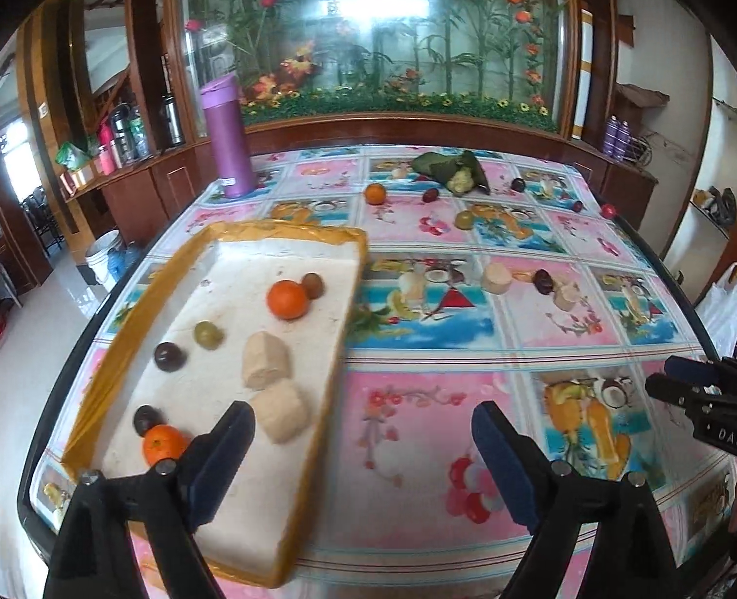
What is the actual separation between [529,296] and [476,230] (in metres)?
0.123

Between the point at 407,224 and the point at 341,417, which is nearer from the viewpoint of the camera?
the point at 341,417

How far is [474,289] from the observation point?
27.9 cm

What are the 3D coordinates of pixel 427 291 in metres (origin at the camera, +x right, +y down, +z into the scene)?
(0.055, -0.008, 0.278)

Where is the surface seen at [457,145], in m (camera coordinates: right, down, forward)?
(0.395, -0.686, 1.165)

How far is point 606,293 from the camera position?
0.275 meters

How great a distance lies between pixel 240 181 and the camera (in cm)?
45.8

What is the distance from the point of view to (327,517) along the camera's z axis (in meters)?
0.141

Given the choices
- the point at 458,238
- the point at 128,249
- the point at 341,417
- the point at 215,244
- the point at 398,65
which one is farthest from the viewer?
the point at 128,249

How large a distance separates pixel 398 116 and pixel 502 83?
21.38 inches

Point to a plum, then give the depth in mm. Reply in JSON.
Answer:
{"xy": [543, 281], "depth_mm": 268}

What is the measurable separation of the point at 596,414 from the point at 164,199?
167.4cm

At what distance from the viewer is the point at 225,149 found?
0.414 meters

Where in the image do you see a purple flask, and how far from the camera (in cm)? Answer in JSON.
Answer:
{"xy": [228, 137], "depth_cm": 40.2}

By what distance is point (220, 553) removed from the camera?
0.116m

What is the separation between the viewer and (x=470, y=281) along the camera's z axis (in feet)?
0.942

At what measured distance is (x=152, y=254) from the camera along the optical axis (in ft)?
1.135

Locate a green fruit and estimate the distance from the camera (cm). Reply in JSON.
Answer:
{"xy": [208, 335], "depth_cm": 22.4}

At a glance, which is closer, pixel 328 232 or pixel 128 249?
pixel 328 232

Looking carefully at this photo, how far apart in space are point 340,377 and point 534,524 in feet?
0.574
